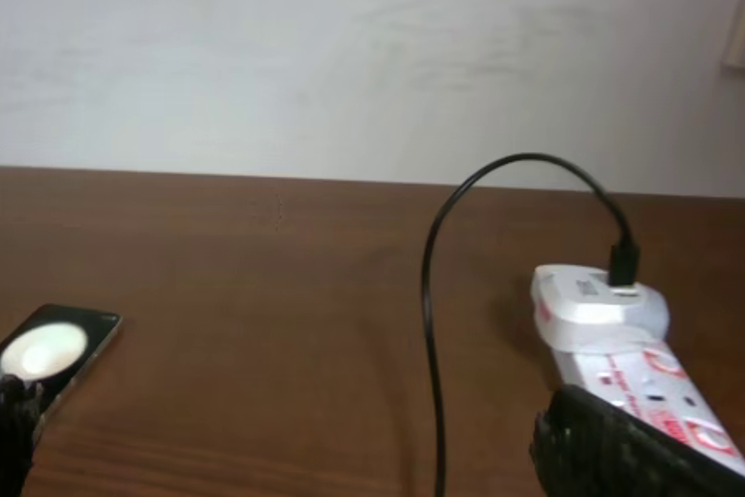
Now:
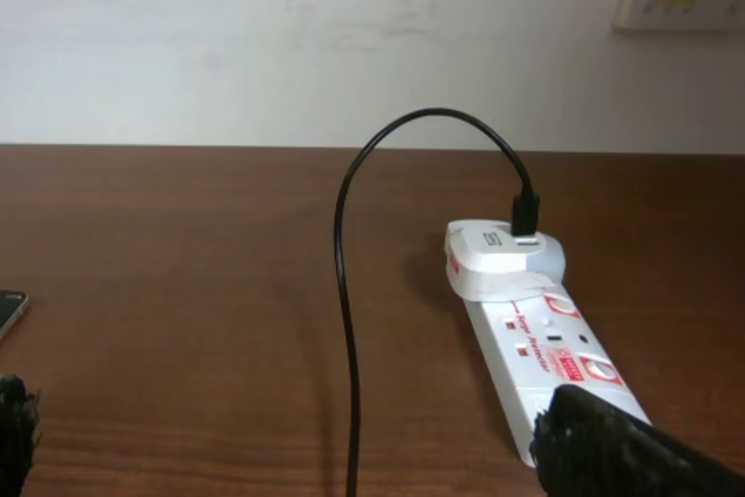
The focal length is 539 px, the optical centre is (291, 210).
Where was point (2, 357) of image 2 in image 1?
[98, 375]
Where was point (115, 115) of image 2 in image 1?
[202, 145]
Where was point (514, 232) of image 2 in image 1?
[610, 282]
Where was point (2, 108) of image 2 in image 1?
[100, 137]
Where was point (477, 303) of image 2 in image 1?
[569, 355]
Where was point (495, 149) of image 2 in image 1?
[589, 192]
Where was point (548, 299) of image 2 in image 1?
[649, 355]
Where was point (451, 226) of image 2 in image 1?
[540, 270]
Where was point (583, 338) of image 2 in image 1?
[689, 401]
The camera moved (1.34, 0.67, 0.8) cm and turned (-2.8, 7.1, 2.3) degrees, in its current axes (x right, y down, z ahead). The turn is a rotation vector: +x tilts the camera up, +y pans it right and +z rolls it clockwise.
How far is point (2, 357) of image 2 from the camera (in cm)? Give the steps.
In image 1: (98, 375)
Lens distortion: small
With the camera's turn undone = (98, 375) rotated by (2.8, -7.1, -2.3) degrees = (29, 364)
Disparity in x = 29 - 2 = 27 px
Pixels from centre = 29 - 291 = -262 px
Depth = (focal length * move right - pixels from centre * move ahead) / disparity = (539 * 1.34 - (-262) * 0.8) / 27 = (722.26 - (-209.6)) / 27 = 931.86 / 27 = 34.5 cm
